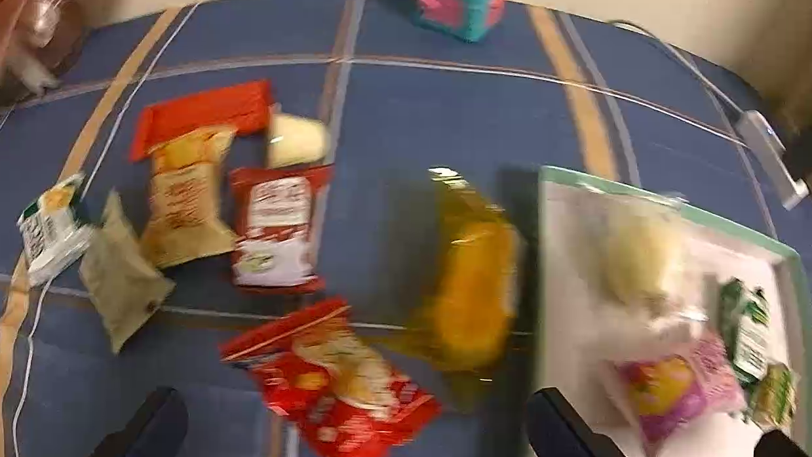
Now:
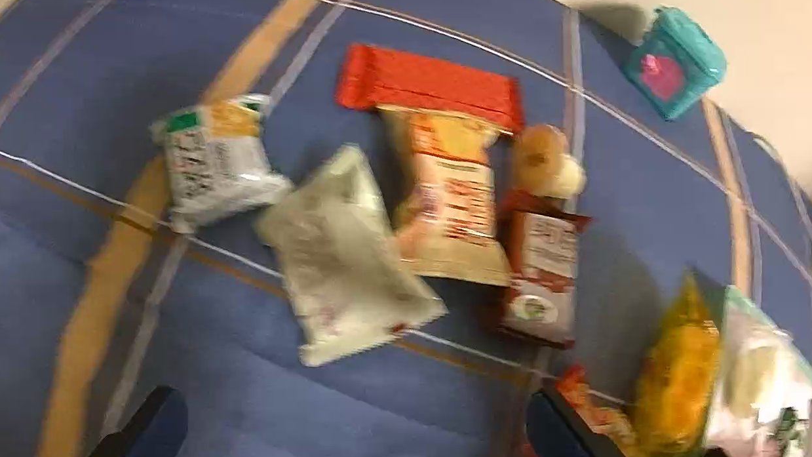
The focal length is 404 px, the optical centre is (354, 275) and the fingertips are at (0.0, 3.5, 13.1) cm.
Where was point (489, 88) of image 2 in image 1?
[242, 97]
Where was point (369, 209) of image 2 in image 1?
[116, 228]
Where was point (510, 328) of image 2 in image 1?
[248, 285]
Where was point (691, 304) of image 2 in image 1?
[465, 204]
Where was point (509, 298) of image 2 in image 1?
[236, 259]
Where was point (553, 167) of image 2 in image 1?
[273, 138]
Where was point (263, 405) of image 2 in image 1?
[92, 391]
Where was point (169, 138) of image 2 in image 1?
[23, 225]
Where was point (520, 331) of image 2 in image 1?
[256, 285]
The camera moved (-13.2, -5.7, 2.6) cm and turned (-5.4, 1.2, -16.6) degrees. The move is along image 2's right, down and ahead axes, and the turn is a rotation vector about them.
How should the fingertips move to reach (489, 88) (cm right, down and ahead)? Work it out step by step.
In image 1: (242, 97)
Lens distortion: too large to triangulate
Depth ≈ 23.6 cm
Right of the camera ≈ 8.9 cm
Down from the camera ≈ -12.4 cm
From the fingertips = (right, down, depth) - fingertips = (8.9, -12.4, 23.6) - (0.0, 3.5, 13.1) = (8.9, -15.9, 10.5) cm
If I closed now, would that point be between the fingertips? no
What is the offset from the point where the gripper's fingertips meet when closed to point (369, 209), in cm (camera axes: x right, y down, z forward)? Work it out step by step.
In image 1: (116, 228)
Lens distortion: too large to triangulate
Depth ≈ 16.7 cm
Right of the camera = (x - centre x) * depth / focal length = (369 - 354) * 16.7 / 404 = 0.6 cm
Down from the camera = (y - centre y) * depth / focal length = (209 - 275) * 16.7 / 404 = -2.7 cm
From the fingertips = (right, down, depth) - fingertips = (0.6, -2.7, 16.7) - (0.0, 3.5, 13.1) = (0.6, -6.2, 3.6) cm
If I closed now, would that point be between the fingertips? no
